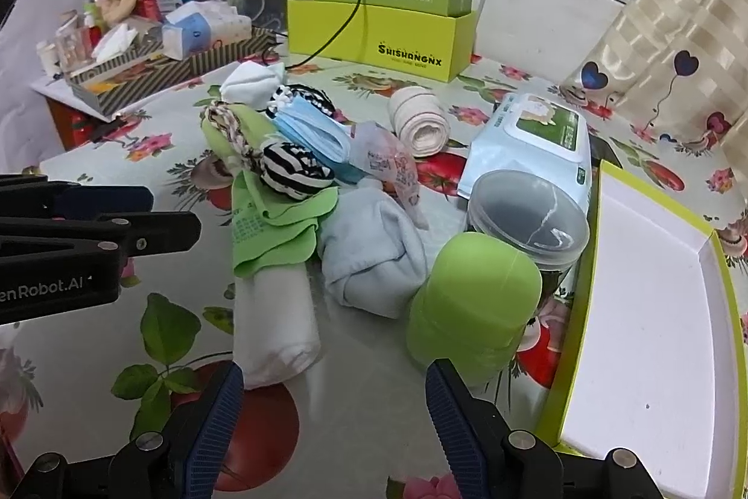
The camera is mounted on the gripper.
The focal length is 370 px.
Compared with the light blue cloth at pixel [297, 117], is the green plastic container at pixel [472, 311] on the right or the left in the picture?
Right
Along the camera's depth axis, is the light blue cloth at pixel [297, 117] closer or farther than the white towel at pixel [277, 335]?
Farther
Moving the green cloth at pixel [271, 232] toward the light blue cloth at pixel [297, 117]: up or down, as seen in the picture?
Up
Look at the green plastic container at pixel [472, 311]: is the white towel at pixel [277, 335] to its left or its right in the photo?
Left
